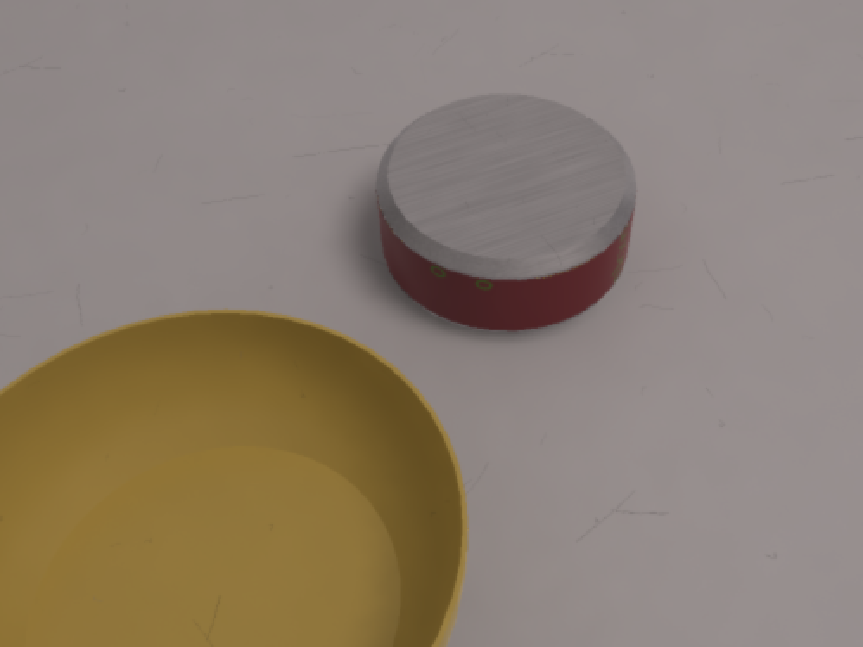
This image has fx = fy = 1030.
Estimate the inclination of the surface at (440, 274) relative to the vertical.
~1°
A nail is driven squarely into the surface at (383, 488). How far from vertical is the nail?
~46°
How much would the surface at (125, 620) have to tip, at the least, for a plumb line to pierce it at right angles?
~0°
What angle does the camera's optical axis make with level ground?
~52°
